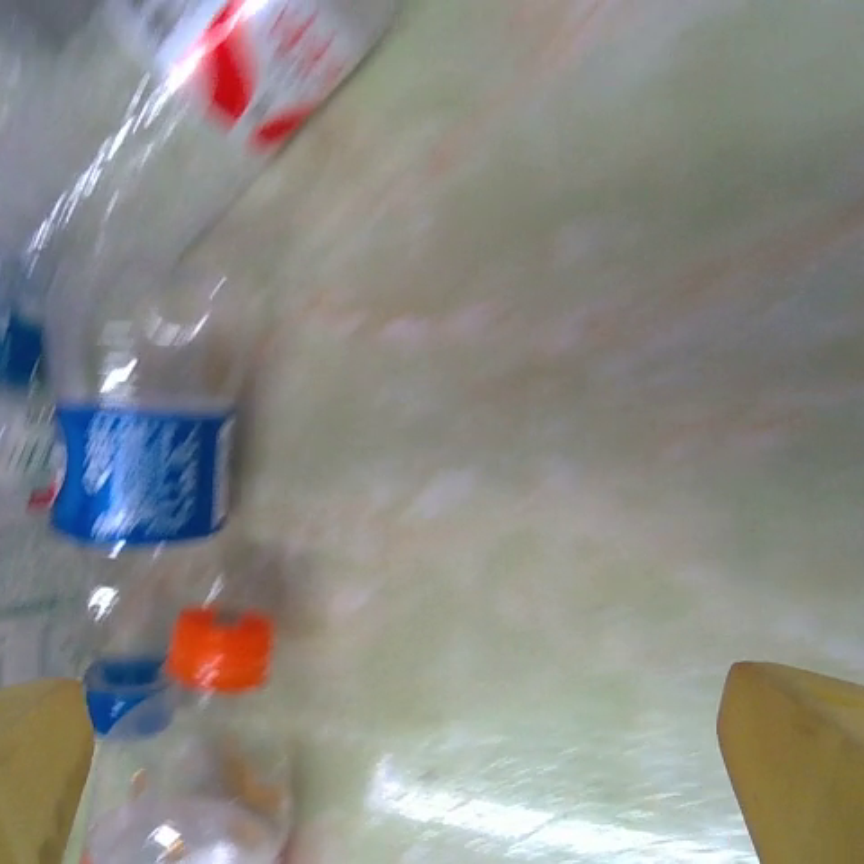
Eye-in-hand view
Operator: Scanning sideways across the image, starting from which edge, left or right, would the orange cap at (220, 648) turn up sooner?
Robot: Left.
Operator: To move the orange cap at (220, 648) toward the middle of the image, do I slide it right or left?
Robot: Right.
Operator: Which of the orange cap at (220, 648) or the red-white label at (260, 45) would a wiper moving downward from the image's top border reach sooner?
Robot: The red-white label.
